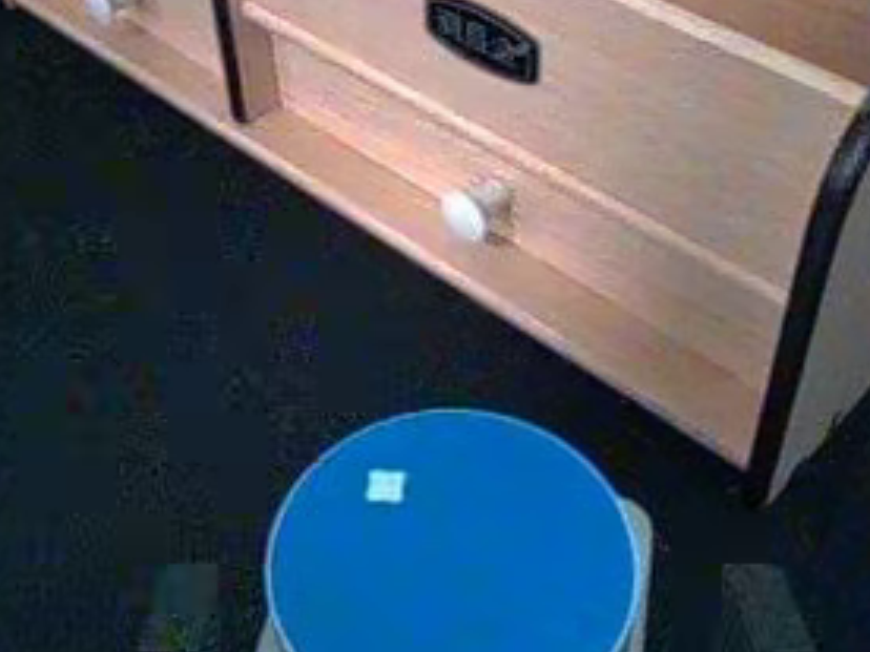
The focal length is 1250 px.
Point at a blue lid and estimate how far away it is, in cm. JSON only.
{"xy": [452, 559], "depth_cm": 17.4}
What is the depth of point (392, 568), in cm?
17.4
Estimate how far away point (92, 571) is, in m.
0.241
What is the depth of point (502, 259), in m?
0.290
